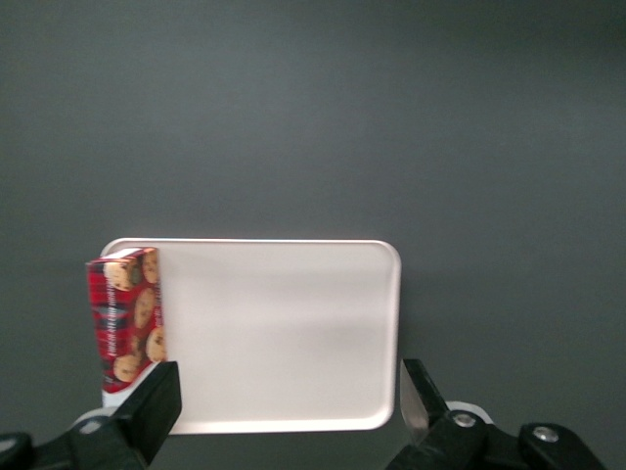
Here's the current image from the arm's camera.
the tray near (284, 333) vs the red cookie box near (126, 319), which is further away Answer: The tray.
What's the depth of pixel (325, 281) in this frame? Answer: 496 mm.
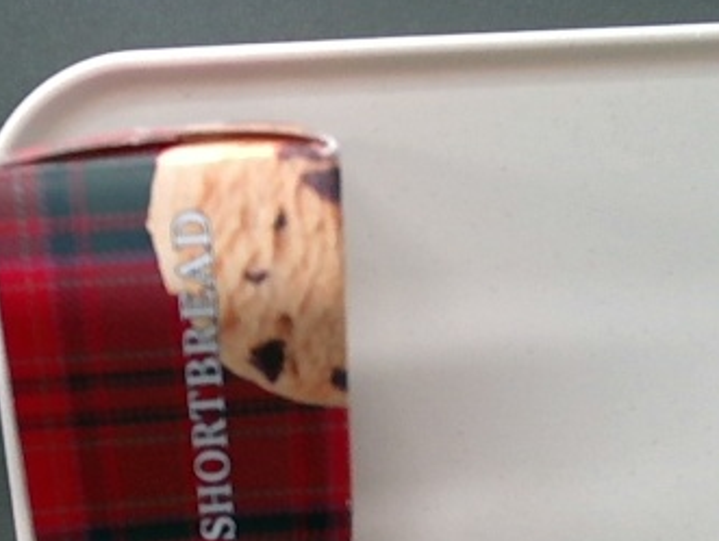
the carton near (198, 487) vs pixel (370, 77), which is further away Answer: Pixel (370, 77).
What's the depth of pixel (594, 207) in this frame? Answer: 196 mm.
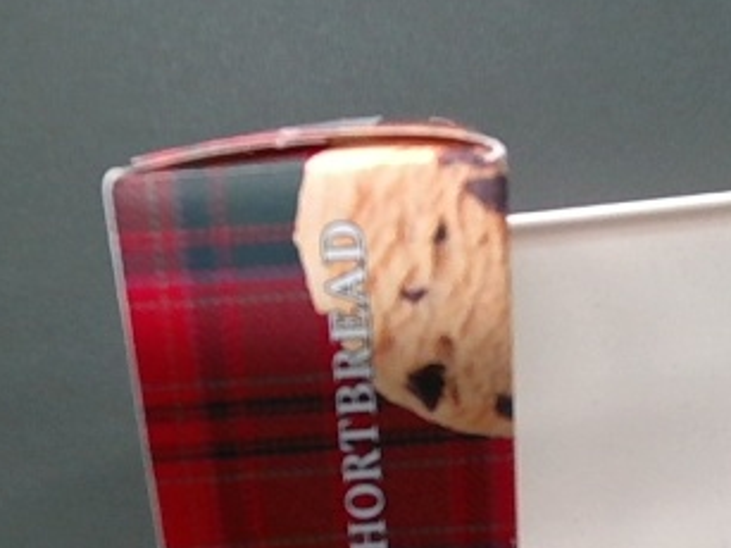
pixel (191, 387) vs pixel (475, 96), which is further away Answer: Pixel (475, 96).
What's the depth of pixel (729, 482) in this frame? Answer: 254 mm.
